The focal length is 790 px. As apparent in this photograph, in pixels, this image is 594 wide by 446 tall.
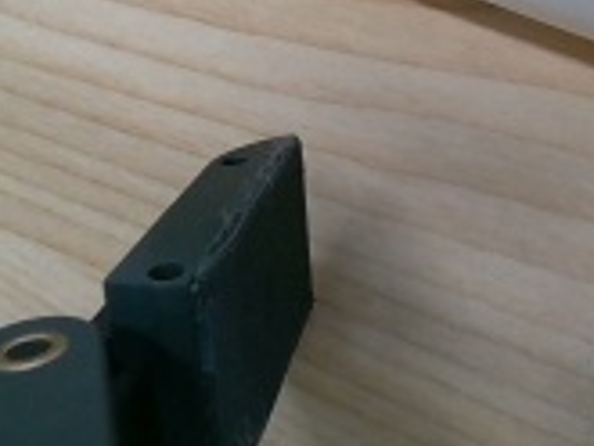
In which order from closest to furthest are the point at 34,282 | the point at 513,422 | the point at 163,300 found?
the point at 163,300 < the point at 513,422 < the point at 34,282

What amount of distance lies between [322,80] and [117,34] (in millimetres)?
36

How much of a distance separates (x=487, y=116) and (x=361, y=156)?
20 millimetres

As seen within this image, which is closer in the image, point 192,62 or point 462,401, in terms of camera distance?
point 462,401

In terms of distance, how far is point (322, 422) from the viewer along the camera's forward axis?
0.331ft

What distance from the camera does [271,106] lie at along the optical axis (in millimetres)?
123

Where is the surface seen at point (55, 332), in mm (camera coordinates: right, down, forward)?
(-18, 8, 68)

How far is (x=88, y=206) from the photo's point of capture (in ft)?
0.40

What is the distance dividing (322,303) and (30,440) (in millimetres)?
55

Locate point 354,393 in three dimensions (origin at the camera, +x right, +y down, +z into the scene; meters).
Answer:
(0.008, 0.022, 0.102)

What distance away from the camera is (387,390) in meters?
0.10

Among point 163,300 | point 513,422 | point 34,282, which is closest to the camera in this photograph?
point 163,300

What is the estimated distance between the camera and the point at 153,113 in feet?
0.41

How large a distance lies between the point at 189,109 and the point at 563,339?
0.216 feet

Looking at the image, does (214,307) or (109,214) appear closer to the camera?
(214,307)

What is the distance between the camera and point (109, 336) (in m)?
0.07

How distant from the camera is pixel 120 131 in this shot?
0.414 ft

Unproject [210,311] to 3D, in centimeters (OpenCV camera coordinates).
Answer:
(-0.6, 0.7, 6.7)

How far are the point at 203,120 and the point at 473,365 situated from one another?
5.5 centimetres

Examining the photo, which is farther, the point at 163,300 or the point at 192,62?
the point at 192,62

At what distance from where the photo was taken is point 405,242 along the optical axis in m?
0.11

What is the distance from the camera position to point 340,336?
0.10 metres
